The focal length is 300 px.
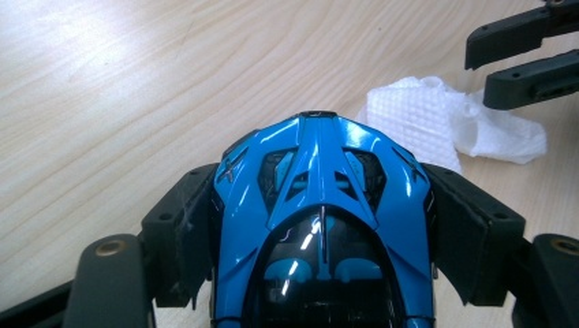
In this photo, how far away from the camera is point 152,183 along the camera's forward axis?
0.495 ft

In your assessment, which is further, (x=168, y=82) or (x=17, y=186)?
(x=168, y=82)

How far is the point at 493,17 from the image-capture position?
0.281 meters

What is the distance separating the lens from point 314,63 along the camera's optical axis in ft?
0.697

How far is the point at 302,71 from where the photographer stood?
20.7 cm

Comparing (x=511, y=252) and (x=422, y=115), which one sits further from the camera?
(x=422, y=115)

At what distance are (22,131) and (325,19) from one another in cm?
21.5

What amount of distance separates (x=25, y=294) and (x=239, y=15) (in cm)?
21.1

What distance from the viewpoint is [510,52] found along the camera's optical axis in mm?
172

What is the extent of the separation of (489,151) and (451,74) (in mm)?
85

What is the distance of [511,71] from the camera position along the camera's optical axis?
14.7 cm

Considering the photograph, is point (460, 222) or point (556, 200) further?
point (556, 200)

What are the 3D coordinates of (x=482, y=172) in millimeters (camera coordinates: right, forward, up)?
(121, 185, -5)

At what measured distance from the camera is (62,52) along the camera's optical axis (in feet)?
0.608

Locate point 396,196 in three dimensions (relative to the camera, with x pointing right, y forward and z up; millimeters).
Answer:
(27, 75, -8)

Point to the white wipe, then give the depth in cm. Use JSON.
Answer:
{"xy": [443, 126], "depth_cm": 14.6}

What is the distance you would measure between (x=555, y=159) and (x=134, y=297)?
256 mm

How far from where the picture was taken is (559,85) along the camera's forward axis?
0.145 m
